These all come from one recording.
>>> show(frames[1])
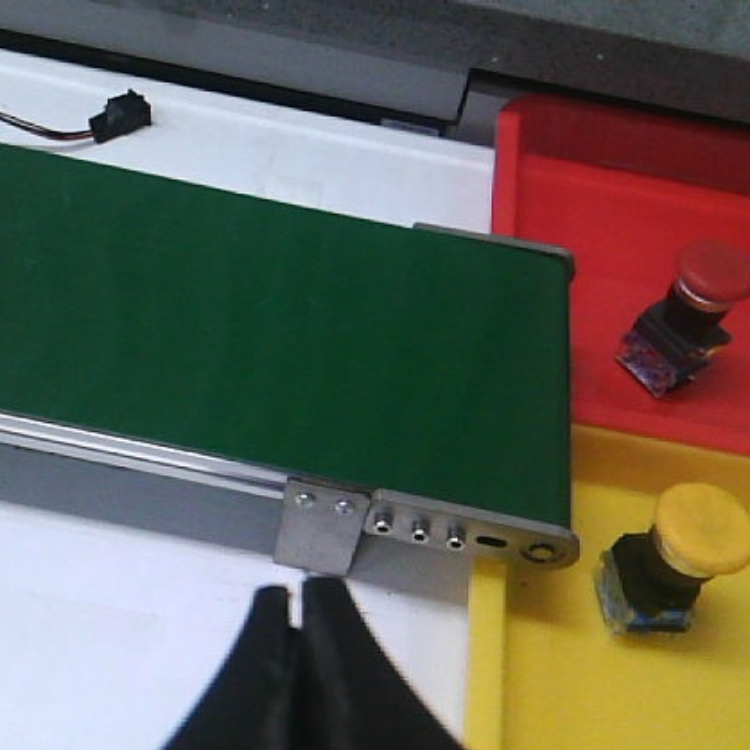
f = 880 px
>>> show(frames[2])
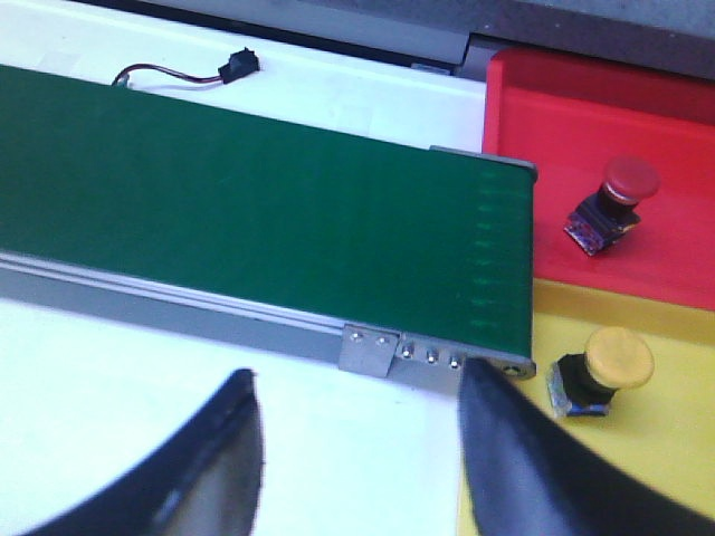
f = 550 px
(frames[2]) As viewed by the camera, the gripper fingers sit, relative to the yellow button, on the left.
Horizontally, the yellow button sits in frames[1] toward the right.
